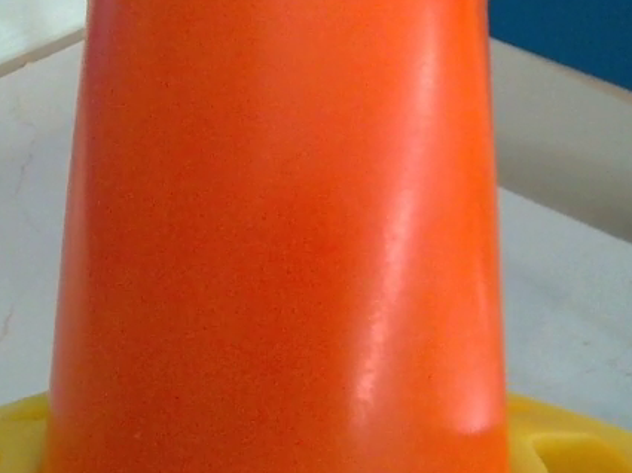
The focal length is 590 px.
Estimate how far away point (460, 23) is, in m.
0.068
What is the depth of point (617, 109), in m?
0.600
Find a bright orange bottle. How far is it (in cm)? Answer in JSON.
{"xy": [280, 347], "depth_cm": 5.6}
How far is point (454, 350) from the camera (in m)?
0.060
